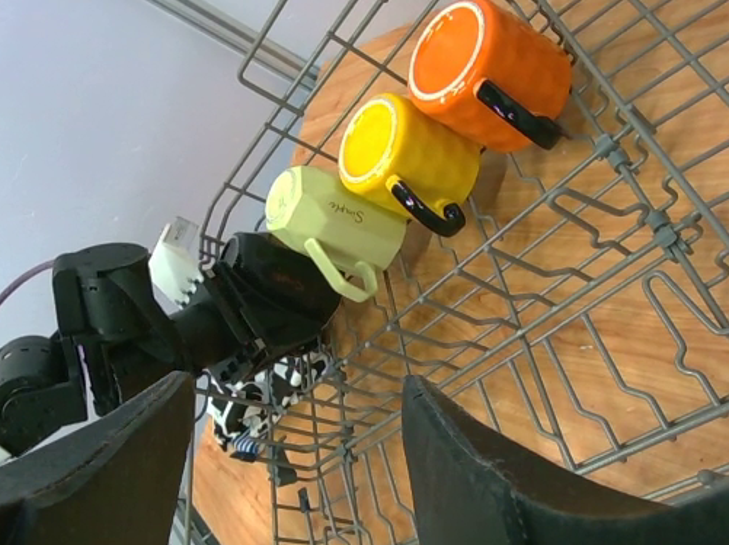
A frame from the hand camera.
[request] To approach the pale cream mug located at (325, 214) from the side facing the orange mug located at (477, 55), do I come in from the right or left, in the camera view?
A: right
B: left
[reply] A
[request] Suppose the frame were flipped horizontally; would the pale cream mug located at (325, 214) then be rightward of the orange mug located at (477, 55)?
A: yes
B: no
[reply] A
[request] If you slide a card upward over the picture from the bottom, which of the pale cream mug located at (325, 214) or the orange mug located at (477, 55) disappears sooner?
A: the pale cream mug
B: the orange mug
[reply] A
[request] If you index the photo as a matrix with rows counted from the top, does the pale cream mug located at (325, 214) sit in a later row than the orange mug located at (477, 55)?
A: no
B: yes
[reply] B
